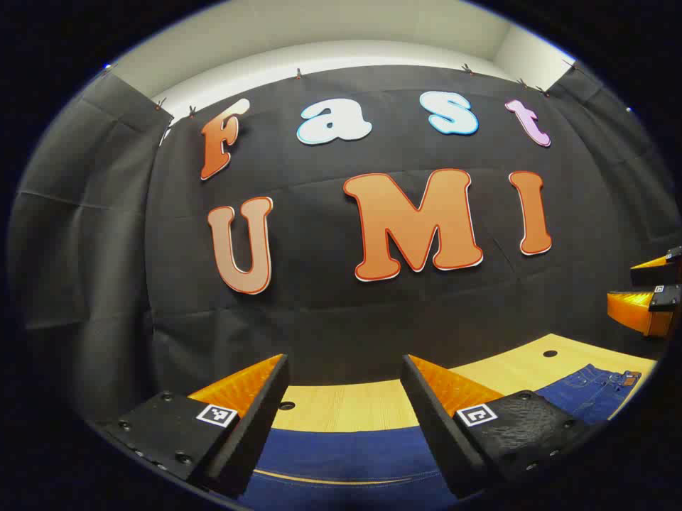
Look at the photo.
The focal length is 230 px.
Compute the depth of pixel x=345, y=165 in camera coordinates. Measure in centimetres.
Answer: 39.7 centimetres
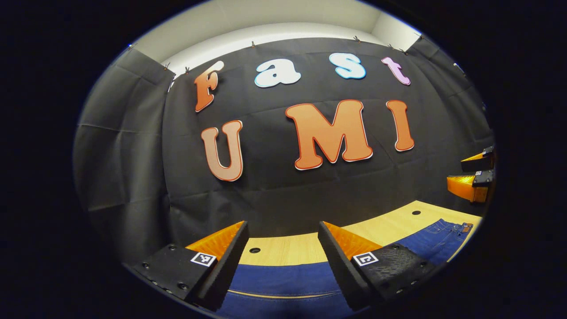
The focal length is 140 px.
Compute the depth of pixel x=370, y=213 in camera coordinates. Measure in centimetres.
Answer: 43.0 centimetres
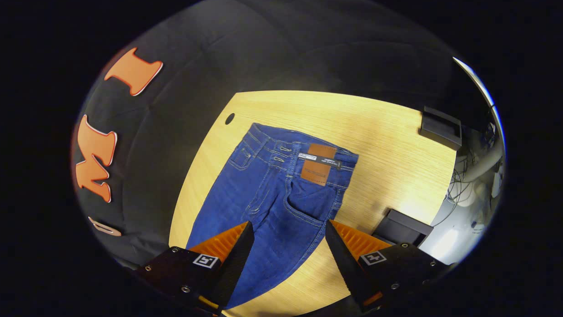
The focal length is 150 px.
Compute the depth of pixel x=240, y=155 in camera coordinates. Measure in centimetres.
Answer: 35.3 centimetres
